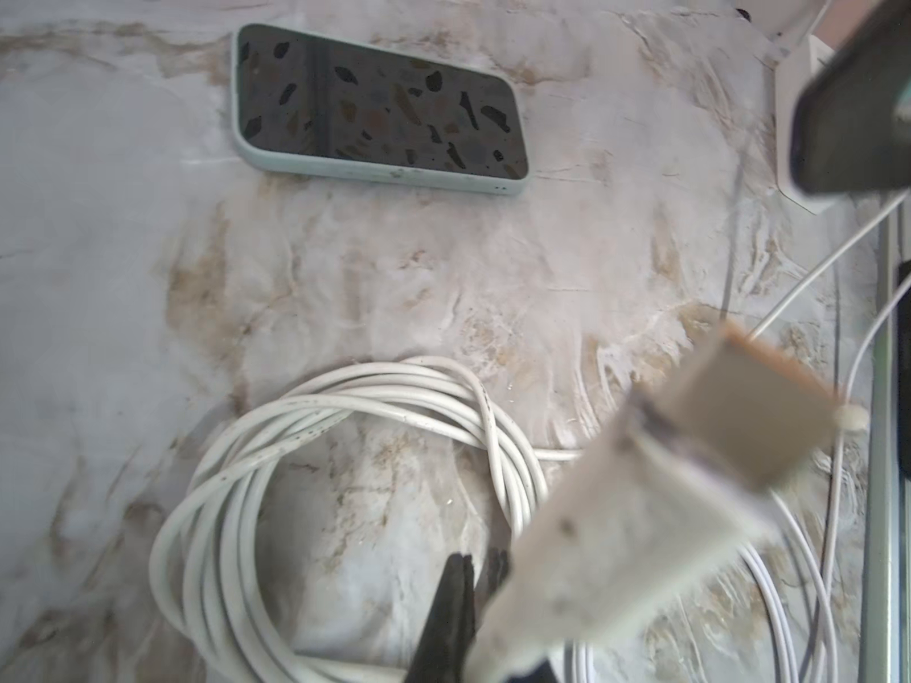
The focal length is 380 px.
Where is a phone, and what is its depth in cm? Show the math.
Position in the image: (343, 110)
Opposite edges: (231, 93), (521, 126)
Size in the image = √((521 − 231)² + (126 − 93)²) = 292 px
Real size ≈ 14.8 cm
Distance = focal length × real size / size in the image = 380 × 14.8 / 292 = 19.3 cm
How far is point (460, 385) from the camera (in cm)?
17.3
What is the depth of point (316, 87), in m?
0.188
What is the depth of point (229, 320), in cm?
15.5
